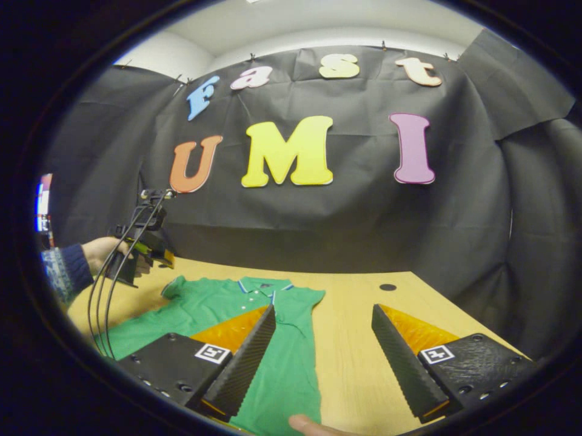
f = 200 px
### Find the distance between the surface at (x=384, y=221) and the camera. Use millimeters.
I'd say 601 millimeters.

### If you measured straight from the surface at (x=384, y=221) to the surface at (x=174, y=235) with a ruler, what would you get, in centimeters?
Close to 90.9 centimeters.

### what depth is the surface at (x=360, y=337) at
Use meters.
The depth is 0.281 meters.

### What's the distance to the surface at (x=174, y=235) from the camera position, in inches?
It's about 31.9 inches away.

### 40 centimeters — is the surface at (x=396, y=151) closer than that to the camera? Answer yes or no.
No.

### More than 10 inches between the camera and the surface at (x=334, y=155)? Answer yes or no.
Yes.

